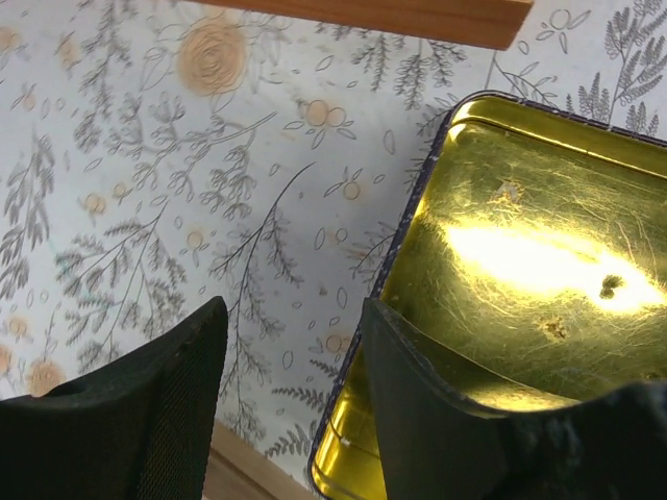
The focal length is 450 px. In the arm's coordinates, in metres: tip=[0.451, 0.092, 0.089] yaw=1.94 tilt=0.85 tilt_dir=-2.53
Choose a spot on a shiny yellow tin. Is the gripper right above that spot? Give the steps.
Shiny yellow tin: at (562, 271)
Where the gripper would land: (341, 281)
Gap right in the image ≈ 0.100 m
Gap up in the image ≈ 0.009 m
Image right, in the arm's axes = (cos(yaw), sin(yaw)) = (cos(1.94), sin(1.94)) = (-0.361, 0.933)
Image up, in the arm's axes = (-sin(yaw), cos(yaw)) = (-0.933, -0.361)
Move = gap right × image right + gap up × image up = 0.100 × (-0.361, 0.933) + 0.009 × (-0.933, -0.361) = (-0.044, 0.090) m
Target = tip + move = (0.451, 0.092) + (-0.044, 0.090) = (0.407, 0.182) m
Distance to move = √((-0.044)² + 0.090²) = 0.100 m
Lined up (within 0.02 m)? 0.100 ≥ 0.02, so no
